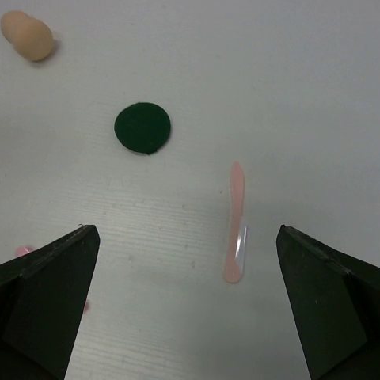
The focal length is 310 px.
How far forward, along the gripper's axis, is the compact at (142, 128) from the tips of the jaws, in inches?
It's 5.9 in.
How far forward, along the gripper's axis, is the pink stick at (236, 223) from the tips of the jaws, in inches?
It's 2.9 in.
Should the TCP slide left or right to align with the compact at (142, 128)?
I'd say left.
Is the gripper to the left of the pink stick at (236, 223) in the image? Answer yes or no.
Yes.
